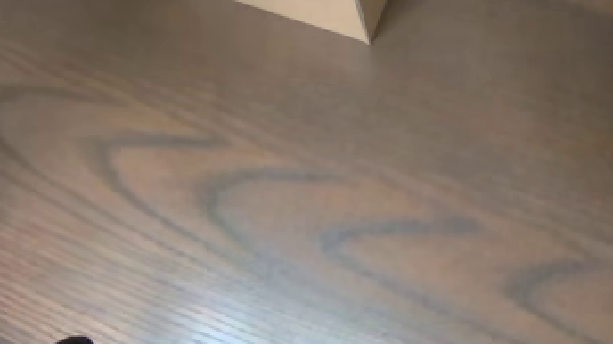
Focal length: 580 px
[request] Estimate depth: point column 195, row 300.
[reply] 43.3 centimeters.
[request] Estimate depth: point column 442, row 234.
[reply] 40.4 centimeters.
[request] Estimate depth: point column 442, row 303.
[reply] 39.6 centimeters.
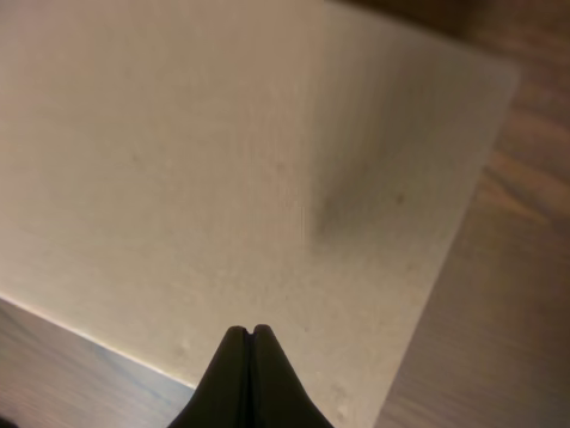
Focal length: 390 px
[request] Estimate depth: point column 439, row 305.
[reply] 26.6 centimeters.
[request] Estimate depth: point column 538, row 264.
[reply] 25.1 centimeters.
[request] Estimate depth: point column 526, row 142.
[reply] 22.9 centimeters.
